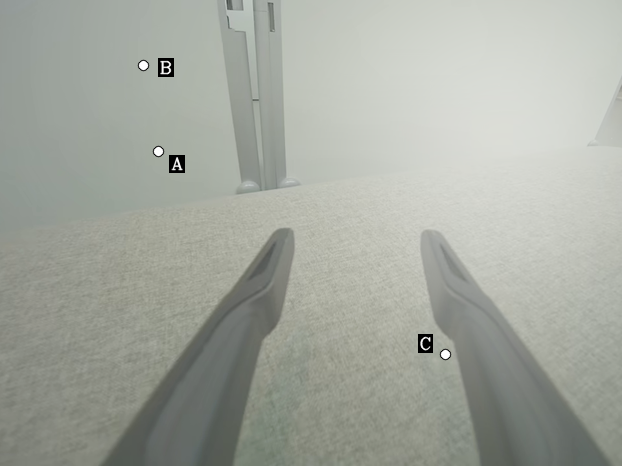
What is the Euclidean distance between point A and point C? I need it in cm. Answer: My estimate is 48.6 cm.
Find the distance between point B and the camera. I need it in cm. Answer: Point B sits about 42.1 cm away.
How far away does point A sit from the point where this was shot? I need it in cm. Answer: I'd say 48.3 cm.
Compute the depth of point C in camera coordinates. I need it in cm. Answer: The depth is 11.4 cm.
